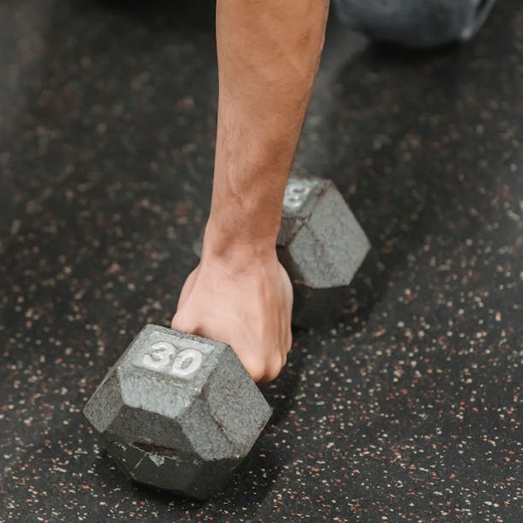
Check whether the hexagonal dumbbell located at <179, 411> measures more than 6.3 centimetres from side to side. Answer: Yep.
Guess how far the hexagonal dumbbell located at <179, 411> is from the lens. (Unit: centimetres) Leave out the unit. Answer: 137
